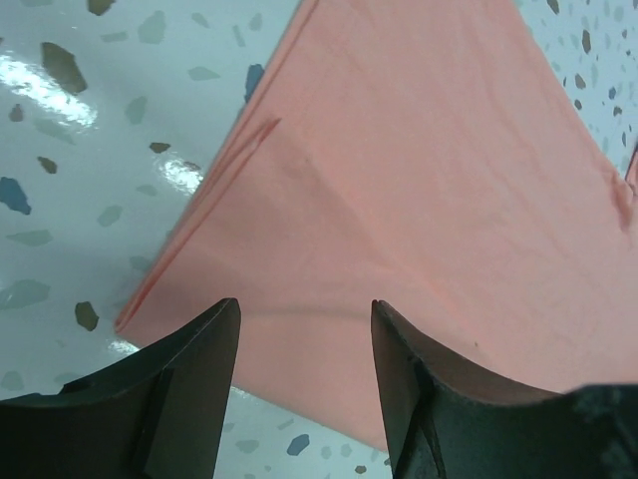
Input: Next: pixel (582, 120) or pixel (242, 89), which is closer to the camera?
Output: pixel (242, 89)
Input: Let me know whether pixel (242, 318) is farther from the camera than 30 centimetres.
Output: no
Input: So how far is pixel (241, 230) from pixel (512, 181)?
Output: roughly 24 centimetres
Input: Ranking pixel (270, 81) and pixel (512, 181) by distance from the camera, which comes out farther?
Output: pixel (512, 181)
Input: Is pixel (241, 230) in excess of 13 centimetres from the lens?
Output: yes
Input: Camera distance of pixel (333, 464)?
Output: roughly 25 centimetres
